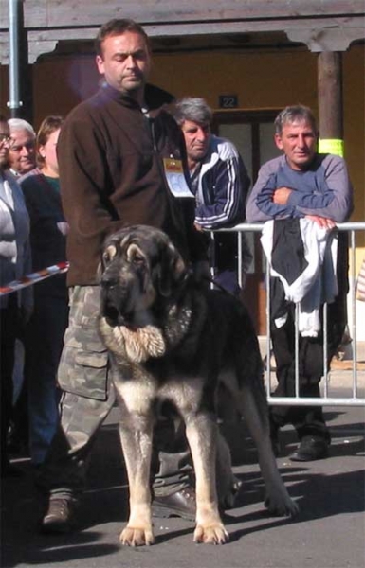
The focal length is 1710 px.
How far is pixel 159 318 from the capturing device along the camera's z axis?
7.08 m

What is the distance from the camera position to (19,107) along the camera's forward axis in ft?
45.6

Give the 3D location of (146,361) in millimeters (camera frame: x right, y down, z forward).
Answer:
(-149, 320, 7074)

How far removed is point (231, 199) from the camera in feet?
32.6

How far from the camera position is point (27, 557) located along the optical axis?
23.5 ft

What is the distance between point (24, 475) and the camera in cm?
942

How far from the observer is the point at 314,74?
19737mm

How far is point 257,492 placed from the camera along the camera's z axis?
8772 mm

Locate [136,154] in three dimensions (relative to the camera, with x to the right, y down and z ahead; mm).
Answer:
(-199, -567, 7481)

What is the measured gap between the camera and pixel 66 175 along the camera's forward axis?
7.43 meters

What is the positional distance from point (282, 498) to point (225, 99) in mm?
12223

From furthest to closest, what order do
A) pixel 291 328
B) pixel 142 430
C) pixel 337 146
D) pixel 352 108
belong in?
pixel 352 108, pixel 337 146, pixel 291 328, pixel 142 430

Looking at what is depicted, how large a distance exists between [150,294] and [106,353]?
0.70m

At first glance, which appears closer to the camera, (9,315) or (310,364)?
(9,315)

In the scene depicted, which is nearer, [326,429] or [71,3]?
[326,429]

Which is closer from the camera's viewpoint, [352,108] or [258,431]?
[258,431]

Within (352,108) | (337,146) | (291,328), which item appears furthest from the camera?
(352,108)

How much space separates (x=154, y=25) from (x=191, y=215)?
925 centimetres

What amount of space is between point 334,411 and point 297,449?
7.53 ft

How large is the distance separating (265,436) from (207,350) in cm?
89

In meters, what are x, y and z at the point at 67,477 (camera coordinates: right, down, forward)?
(-0.52, 0.88, 7.71)

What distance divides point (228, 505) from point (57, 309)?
1683 mm

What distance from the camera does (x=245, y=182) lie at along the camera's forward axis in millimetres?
10115
